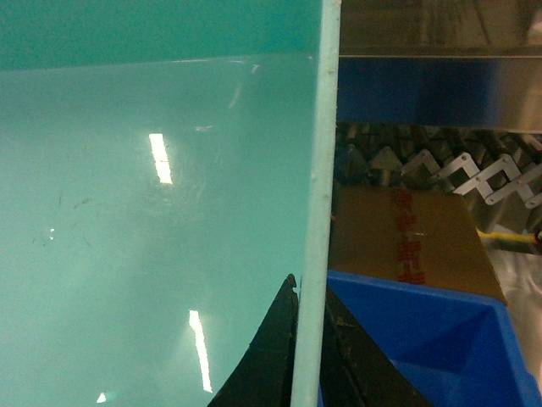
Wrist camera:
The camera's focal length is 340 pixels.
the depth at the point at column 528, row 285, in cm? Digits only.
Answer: 101.6
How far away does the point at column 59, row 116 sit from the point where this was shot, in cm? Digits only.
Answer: 19.0
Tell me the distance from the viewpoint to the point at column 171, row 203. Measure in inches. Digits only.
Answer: 6.7
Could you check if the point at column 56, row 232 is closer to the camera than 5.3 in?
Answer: nope
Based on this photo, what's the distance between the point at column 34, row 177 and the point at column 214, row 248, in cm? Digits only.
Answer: 11.3
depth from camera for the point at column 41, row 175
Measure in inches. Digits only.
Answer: 7.3
